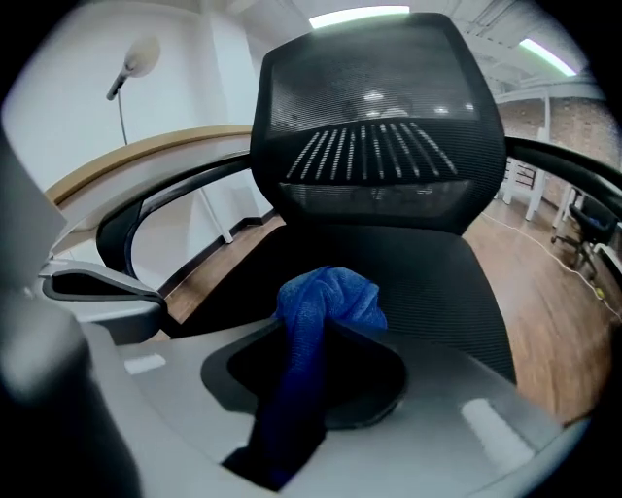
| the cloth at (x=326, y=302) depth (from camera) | 4.0 inches. |
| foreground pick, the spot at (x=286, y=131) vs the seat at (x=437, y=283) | The seat at (x=437, y=283). |
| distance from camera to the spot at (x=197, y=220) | 45.3 inches. |
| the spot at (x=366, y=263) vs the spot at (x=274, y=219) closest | The spot at (x=366, y=263). |
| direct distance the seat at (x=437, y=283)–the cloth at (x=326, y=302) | 8.0 inches. |
